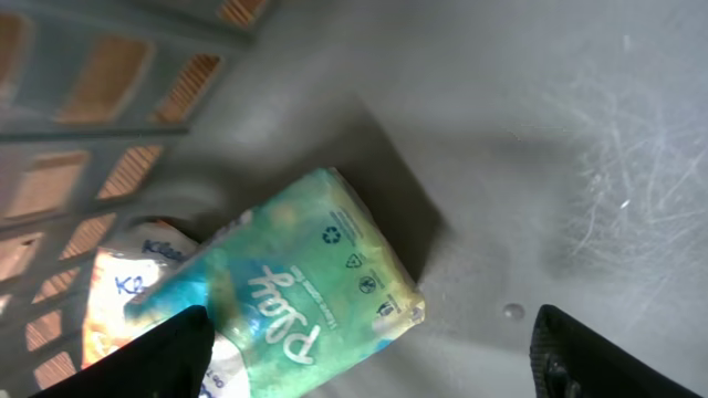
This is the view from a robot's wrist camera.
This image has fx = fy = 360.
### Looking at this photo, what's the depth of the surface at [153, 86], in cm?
8.7

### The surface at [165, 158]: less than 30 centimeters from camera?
yep

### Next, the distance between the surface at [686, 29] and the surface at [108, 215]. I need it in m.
0.175

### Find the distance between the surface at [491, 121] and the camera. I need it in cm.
10.2

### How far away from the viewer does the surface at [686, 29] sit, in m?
0.084

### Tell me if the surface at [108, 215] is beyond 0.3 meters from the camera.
nope

